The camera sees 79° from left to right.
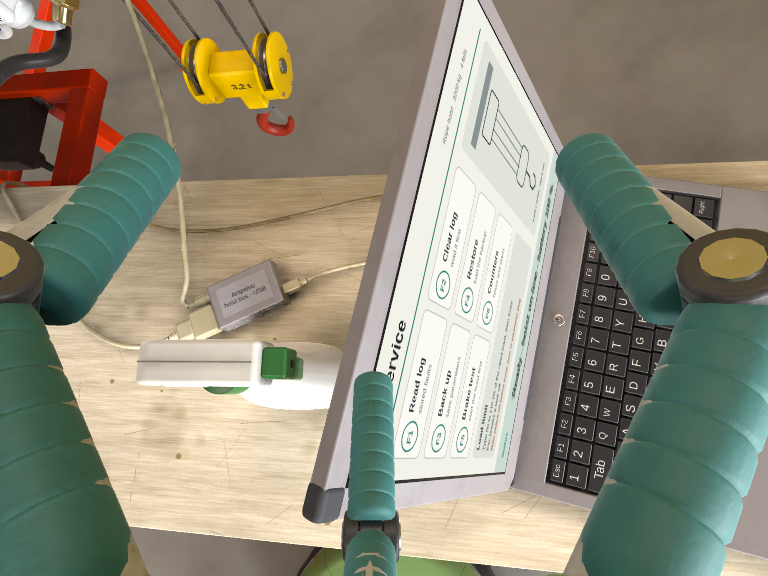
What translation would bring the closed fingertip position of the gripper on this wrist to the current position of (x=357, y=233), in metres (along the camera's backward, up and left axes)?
(-0.404, 0.052, 0.026)

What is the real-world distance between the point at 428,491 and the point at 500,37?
0.304m

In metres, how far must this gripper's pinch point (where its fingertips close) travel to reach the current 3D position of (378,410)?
0.054

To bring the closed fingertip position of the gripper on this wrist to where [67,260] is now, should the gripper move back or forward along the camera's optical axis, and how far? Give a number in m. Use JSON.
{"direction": "back", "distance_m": 0.056}

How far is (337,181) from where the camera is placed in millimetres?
552

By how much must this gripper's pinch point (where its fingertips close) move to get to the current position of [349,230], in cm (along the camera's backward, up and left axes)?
(-40.6, 5.6, 3.6)

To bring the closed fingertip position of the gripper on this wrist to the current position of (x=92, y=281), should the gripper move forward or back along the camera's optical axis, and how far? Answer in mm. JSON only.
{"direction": "back", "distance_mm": 53}

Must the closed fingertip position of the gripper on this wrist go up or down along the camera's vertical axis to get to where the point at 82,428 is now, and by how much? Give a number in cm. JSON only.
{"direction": "down", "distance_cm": 2.8}

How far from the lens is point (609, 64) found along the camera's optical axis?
5.054 feet

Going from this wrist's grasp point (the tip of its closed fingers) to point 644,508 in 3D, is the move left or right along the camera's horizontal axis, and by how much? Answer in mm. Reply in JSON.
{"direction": "right", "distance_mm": 33}

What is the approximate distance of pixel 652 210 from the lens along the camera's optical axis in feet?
0.265

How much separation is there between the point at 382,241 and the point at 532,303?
226 millimetres

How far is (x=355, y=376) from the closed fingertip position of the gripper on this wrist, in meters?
0.109

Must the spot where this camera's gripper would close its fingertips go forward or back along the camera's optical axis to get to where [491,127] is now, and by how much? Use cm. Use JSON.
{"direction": "forward", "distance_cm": 19.0}

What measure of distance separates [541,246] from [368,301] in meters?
0.247

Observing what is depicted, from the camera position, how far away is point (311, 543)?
0.468m

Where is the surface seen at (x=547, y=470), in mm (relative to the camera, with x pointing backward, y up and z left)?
(-428, -166, -149)

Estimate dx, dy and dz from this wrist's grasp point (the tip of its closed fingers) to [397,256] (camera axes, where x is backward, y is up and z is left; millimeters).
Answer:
(-115, 7, -11)

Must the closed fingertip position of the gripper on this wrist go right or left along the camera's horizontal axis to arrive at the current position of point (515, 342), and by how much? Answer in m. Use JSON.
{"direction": "right", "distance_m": 0.113}

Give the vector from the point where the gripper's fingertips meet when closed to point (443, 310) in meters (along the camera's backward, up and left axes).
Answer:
(-0.158, -0.023, -0.040)
